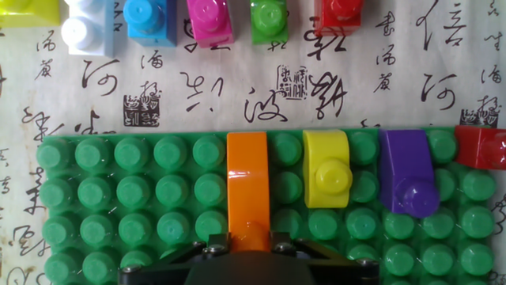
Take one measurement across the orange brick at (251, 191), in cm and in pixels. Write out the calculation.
Physical span ≈ 2.6 cm
Opposite edges: (227, 192), (268, 191)
Span in the image = √((268 − 227)² + (192 − 191)²) = 41 px
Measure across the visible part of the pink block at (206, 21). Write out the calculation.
Physical span ≈ 3.0 cm
Opposite edges: (192, 25), (229, 17)
Span in the image = √((229 − 192)² + (25 − 17)²) = 38 px
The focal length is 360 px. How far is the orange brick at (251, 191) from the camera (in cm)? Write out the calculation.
Depth = focal length × physical span / span in the image = 360 × 2.6 / 41 = 22.8 cm
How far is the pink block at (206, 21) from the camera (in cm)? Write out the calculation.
Depth = focal length × physical span / span in the image = 360 × 3.0 / 38 = 28.4 cm
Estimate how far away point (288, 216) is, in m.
0.29
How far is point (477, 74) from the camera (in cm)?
32.6
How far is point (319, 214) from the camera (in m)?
0.29
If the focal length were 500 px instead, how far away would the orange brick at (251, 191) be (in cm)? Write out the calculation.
Depth = focal length × physical span / span in the image = 500 × 2.6 / 41 = 31.7 cm
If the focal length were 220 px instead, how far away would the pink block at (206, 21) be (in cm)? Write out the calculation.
Depth = focal length × physical span / span in the image = 220 × 3.0 / 38 = 17.4 cm
